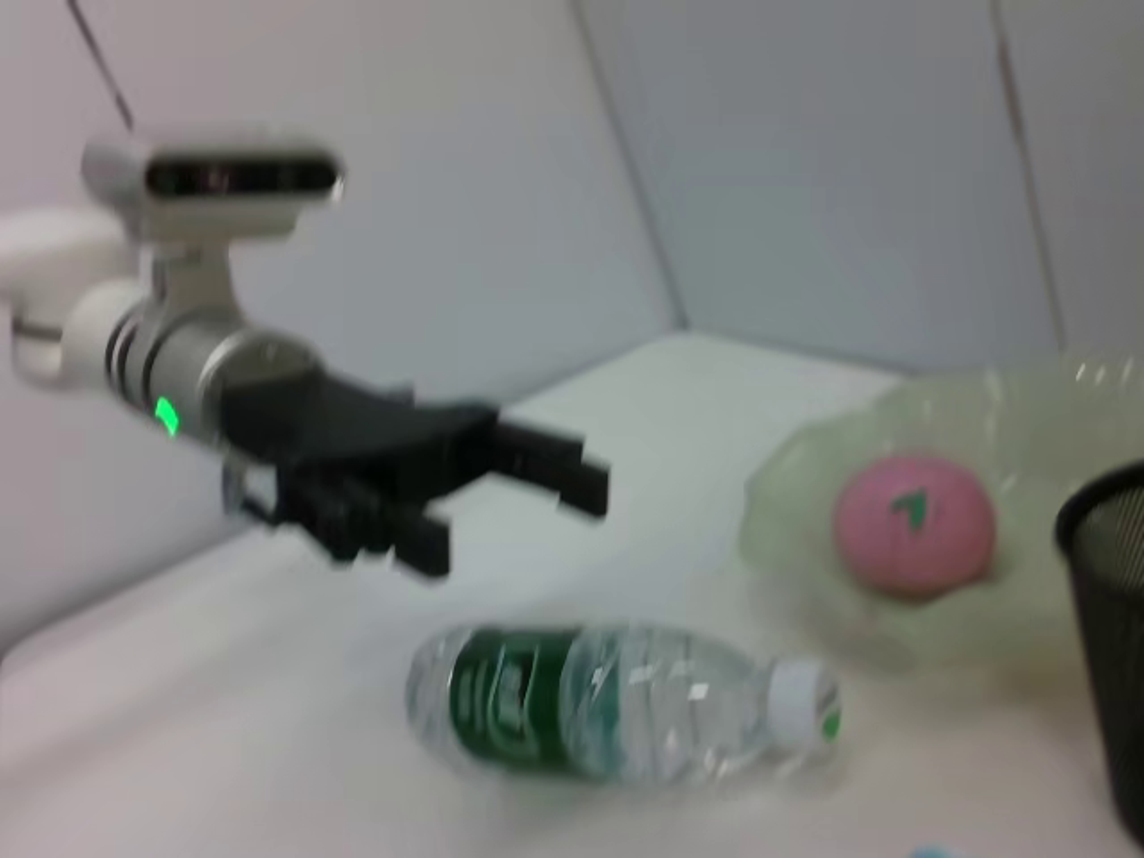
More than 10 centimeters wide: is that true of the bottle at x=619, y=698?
No

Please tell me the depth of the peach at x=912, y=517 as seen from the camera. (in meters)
0.453 meters

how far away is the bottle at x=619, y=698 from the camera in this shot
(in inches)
16.0 inches

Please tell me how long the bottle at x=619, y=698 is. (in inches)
7.0 inches

